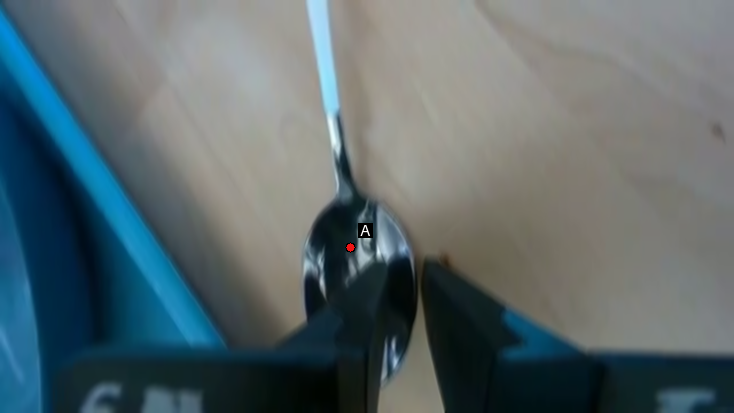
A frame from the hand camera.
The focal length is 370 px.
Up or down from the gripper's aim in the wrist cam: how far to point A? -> 0.008 metres up
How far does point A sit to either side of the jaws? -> 0.016 metres left
